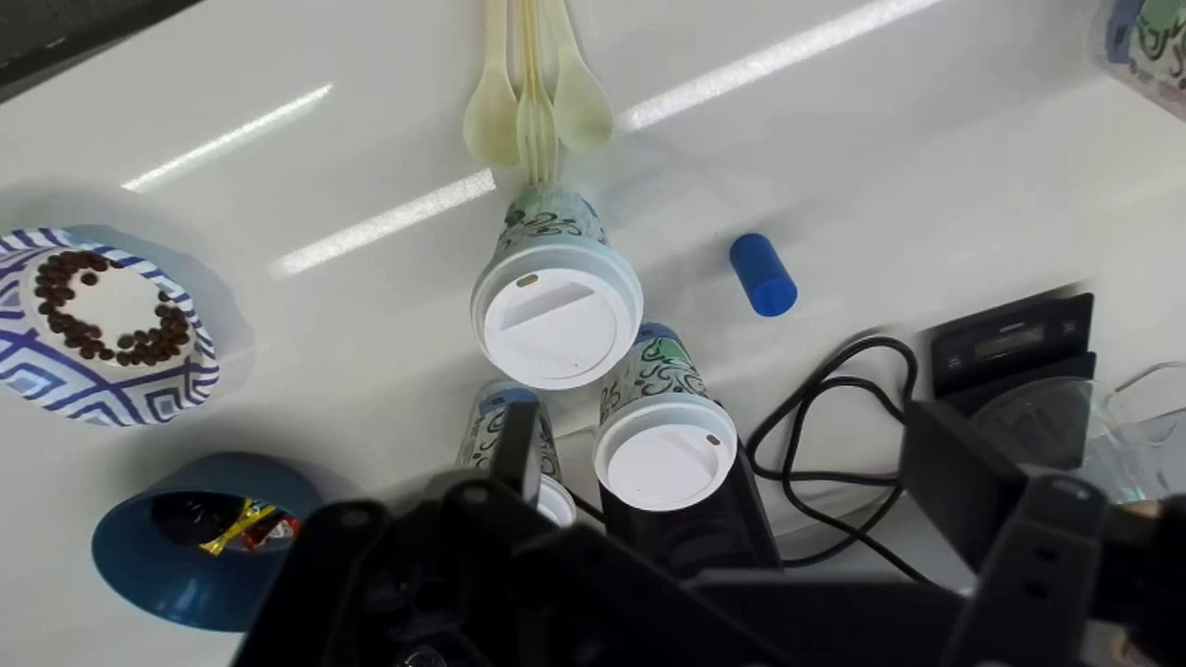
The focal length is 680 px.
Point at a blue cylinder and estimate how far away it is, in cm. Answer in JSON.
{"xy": [763, 276], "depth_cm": 42.6}
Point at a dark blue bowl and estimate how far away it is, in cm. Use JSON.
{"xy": [195, 589], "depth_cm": 57.7}
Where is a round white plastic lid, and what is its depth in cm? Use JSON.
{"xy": [553, 492], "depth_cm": 43.7}
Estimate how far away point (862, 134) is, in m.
0.431
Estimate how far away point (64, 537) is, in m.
0.594
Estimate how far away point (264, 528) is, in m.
0.583
